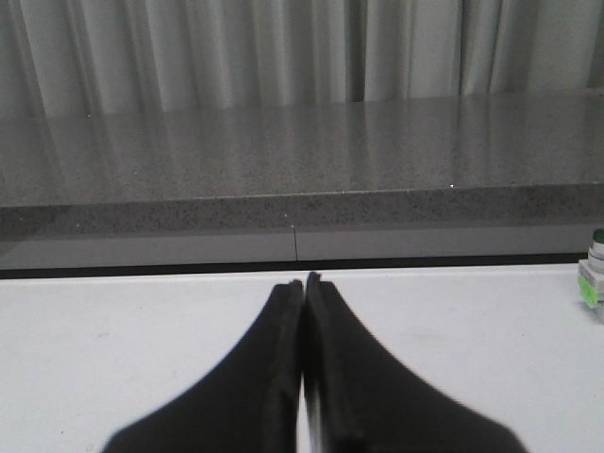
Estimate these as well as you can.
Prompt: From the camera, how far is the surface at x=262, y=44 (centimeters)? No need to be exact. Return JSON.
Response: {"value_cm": 107}

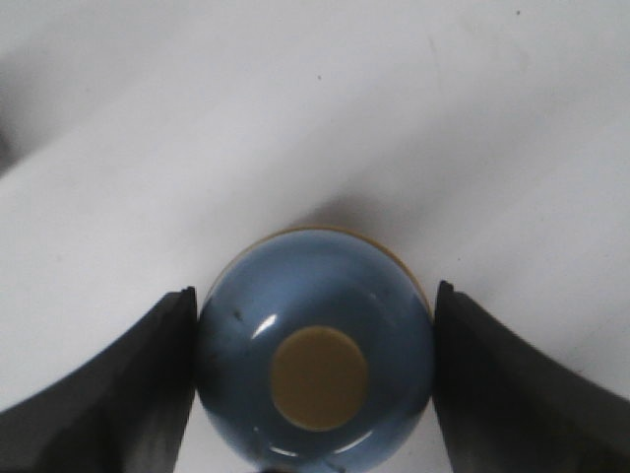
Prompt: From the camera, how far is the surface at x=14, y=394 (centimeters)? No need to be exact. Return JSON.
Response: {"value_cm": 16}

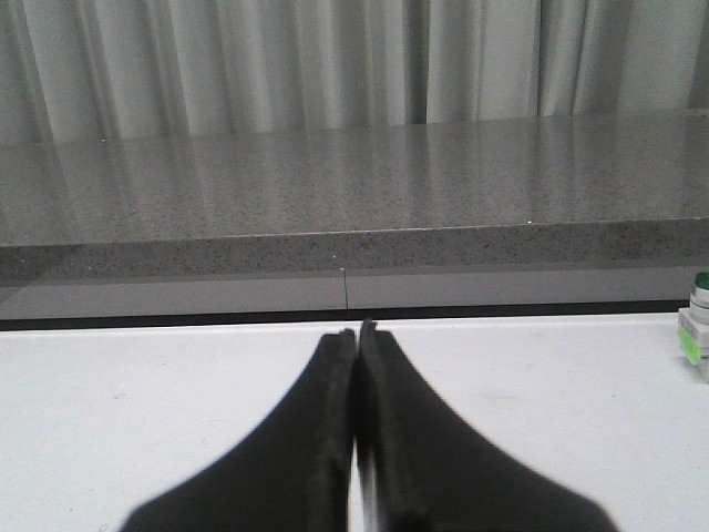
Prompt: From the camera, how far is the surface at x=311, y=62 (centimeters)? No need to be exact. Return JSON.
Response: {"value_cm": 107}

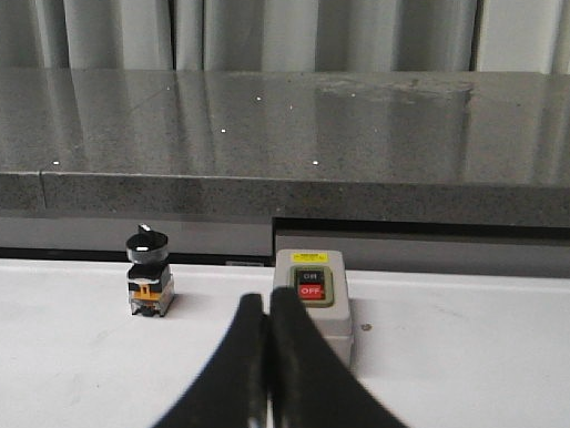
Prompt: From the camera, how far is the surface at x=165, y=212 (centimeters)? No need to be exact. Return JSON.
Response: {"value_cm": 52}

